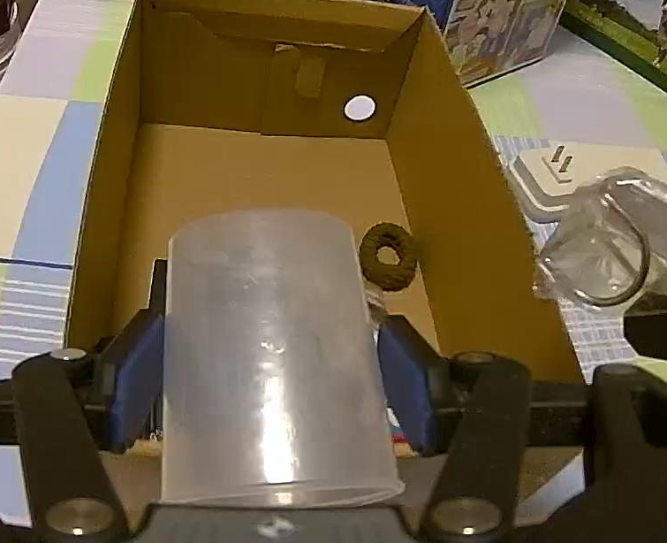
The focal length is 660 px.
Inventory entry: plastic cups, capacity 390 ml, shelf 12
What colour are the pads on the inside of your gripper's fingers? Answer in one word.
Blue

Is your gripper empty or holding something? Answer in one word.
Holding

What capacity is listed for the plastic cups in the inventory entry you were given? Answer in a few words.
390 ml

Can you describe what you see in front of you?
I see a translucent plastic cup between my gripper fingers, in front of an open cardboard box with a brown ring-shaped object inside. The box sits on a table with a pastel checked covering. To the right are a white plug-in device with metal prongs and a clear plastic bag, with printed boxes behind.

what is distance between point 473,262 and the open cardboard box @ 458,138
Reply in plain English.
The real-world distance between point 473,262 and the open cardboard box @ 458,138 is approximately 7.9 cm.

